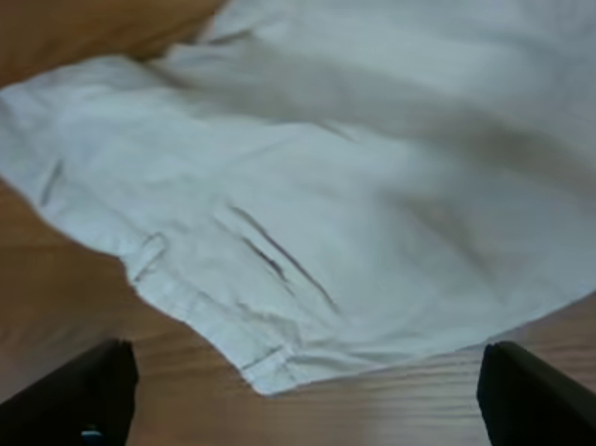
camera-to-beige cloth located at 472,107 distance: 32 cm
the beige cloth located at 472,107 horizontal offset from tool tip: 11 cm to the right
